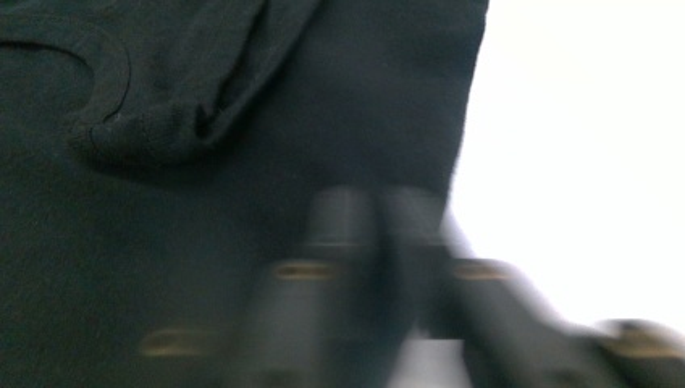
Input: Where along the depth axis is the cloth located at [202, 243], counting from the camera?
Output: 12.0 centimetres
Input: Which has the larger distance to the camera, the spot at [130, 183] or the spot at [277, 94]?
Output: The spot at [277, 94]
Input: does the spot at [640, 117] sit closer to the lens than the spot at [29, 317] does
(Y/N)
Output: N
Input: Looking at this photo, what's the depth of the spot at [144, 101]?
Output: 15.1 centimetres
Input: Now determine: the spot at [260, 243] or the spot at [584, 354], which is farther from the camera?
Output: The spot at [260, 243]
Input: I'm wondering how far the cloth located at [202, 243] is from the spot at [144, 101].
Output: 7.5 centimetres
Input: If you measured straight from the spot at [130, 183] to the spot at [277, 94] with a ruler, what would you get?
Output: 7.2 centimetres
